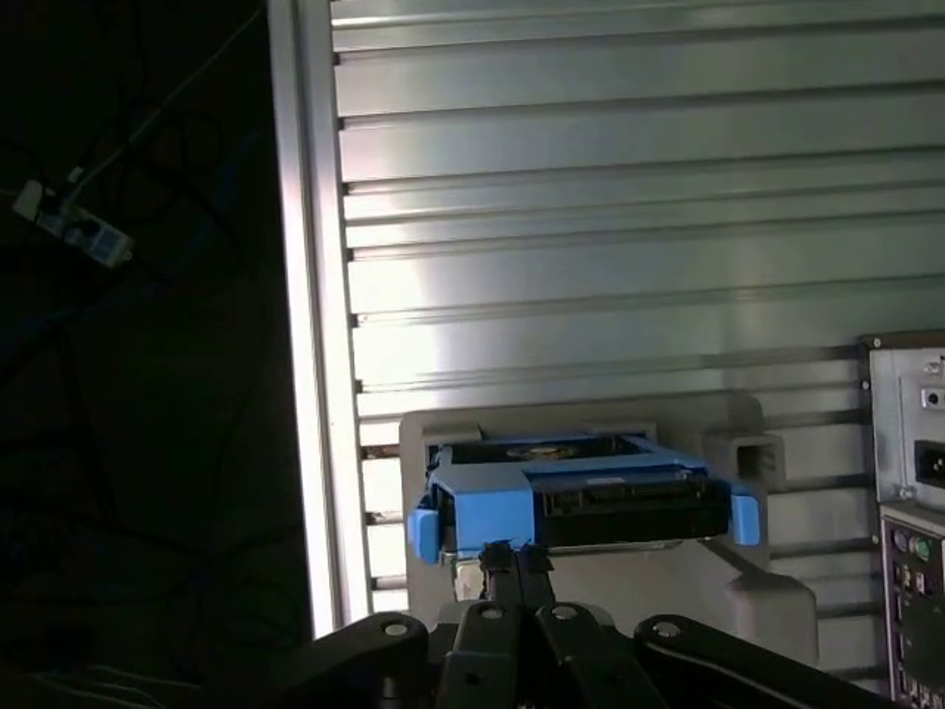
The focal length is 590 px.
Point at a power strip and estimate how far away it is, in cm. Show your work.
Location: (74, 225)
Opposite edges: (65, 242), (84, 209)
Apparent size = √((84 - 65)² + (242 - 209)²) = 38 px
True size ≈ 7.3 cm
Distance from the camera = focal length × true size / apparent size = 590 × 7.3 / 38 = 113.3 cm
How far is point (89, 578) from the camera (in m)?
1.144
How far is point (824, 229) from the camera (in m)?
0.355
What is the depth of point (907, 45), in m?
0.354
